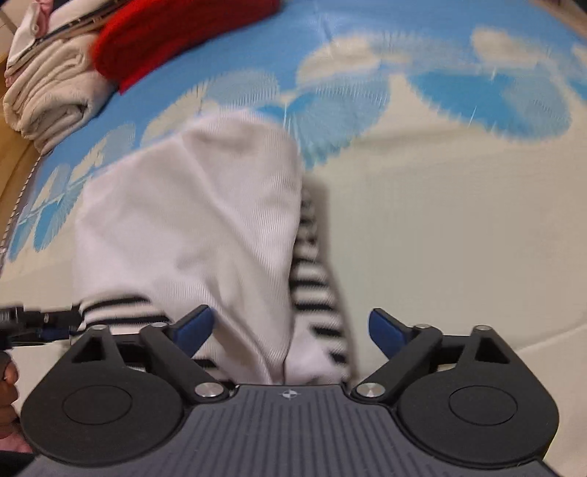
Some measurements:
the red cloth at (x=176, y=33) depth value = 52.7 cm
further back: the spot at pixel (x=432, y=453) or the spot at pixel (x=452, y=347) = The spot at pixel (x=452, y=347)
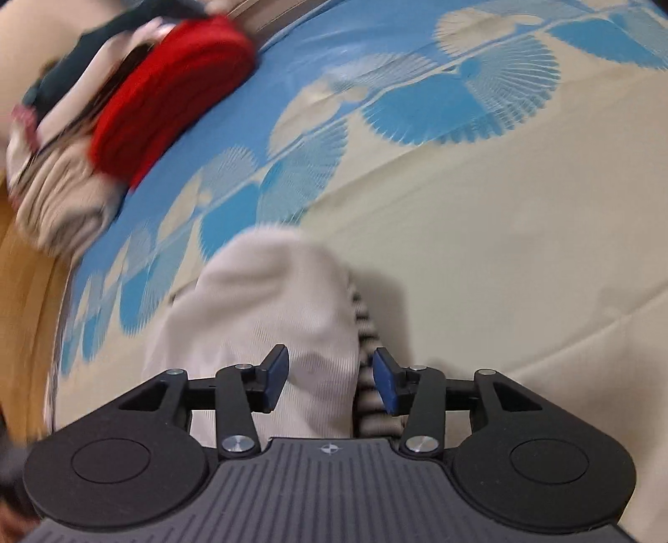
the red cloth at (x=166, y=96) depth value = 61.6 cm
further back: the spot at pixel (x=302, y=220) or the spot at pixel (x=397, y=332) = The spot at pixel (x=302, y=220)
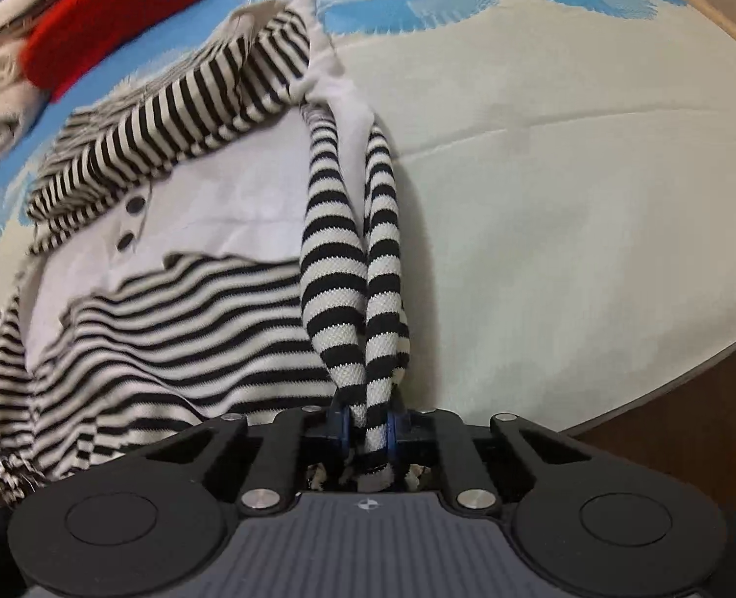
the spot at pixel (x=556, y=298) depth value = 18.4 cm
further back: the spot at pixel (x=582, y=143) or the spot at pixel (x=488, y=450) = The spot at pixel (x=582, y=143)
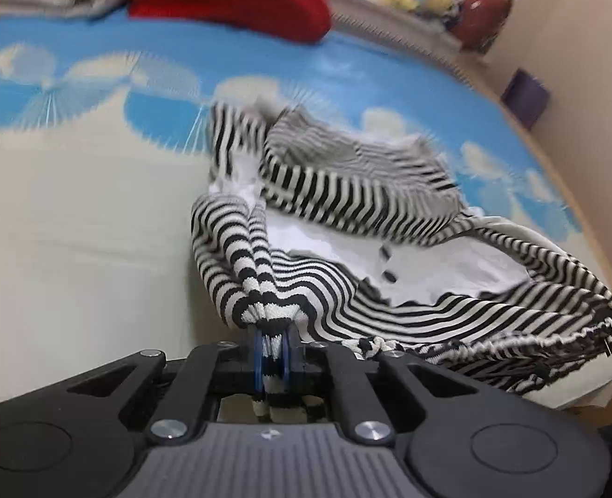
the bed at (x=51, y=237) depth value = 30.5 cm
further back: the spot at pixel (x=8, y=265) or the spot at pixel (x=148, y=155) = The spot at pixel (x=148, y=155)
